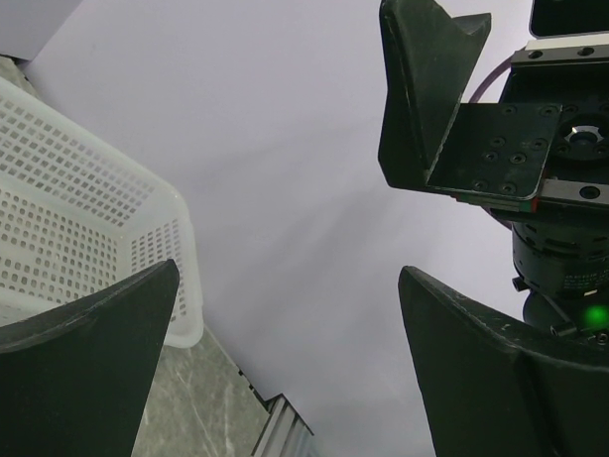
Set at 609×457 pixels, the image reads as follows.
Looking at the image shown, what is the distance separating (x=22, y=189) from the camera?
0.467m

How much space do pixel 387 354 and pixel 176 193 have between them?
411mm

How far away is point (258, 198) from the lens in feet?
2.007

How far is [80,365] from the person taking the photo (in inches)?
3.40

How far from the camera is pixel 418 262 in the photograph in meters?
0.578

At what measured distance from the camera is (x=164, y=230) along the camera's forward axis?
0.545 meters

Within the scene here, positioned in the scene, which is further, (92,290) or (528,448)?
(92,290)

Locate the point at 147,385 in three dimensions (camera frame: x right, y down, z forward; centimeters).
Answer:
(-5.1, 5.0, 12.4)

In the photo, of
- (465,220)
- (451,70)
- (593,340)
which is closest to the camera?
(451,70)

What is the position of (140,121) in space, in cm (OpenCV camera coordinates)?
(-26.8, -17.5, 62.7)

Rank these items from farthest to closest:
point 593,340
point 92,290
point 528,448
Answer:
point 92,290 > point 593,340 > point 528,448

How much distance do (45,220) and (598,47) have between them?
21.75 inches

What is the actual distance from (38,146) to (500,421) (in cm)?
53.6

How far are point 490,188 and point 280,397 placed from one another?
619mm

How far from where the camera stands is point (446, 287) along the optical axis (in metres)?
0.117

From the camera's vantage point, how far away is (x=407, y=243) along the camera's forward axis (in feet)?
1.892

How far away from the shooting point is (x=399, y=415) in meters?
0.639

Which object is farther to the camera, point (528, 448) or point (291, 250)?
point (291, 250)

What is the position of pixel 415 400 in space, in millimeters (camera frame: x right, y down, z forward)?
(179, 280, 628)

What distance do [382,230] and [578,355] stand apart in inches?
20.44

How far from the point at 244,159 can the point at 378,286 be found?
0.287m

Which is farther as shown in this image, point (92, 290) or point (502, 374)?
point (92, 290)

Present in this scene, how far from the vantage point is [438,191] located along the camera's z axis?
0.157 m
